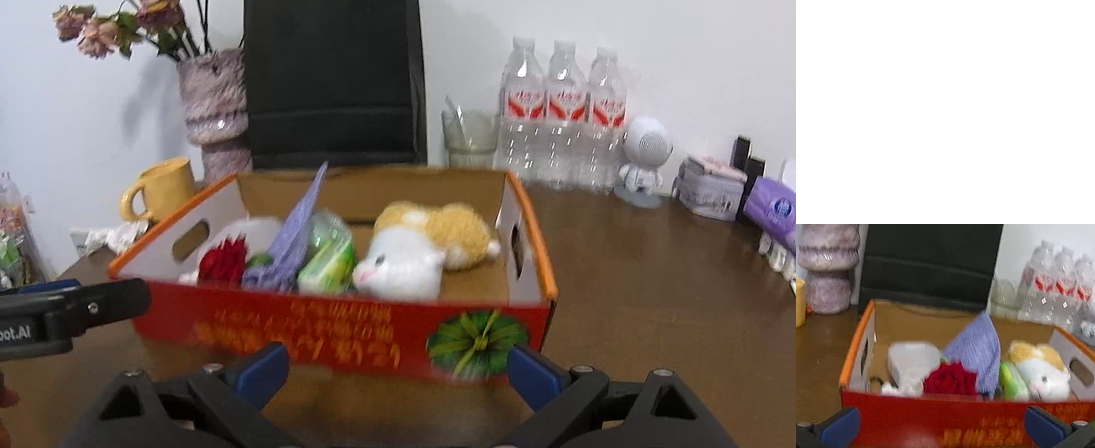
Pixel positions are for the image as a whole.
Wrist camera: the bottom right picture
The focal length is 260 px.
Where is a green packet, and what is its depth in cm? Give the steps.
Pixel: (1010, 383)
Edges: (999, 381), (1024, 381)
Apparent size = 1024 - 999 = 25 px
True size ~ 2.9 cm
Depth = focal length * true size / apparent size = 260 * 2.9 / 25 = 30.2 cm
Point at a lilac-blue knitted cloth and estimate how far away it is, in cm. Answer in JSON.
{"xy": [979, 348], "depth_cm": 30.4}
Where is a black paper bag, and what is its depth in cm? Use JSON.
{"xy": [934, 238], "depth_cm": 45.5}
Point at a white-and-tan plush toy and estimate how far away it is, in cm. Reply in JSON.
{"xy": [1039, 371], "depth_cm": 30.9}
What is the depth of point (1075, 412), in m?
0.23
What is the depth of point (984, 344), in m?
0.30
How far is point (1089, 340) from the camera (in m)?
0.63
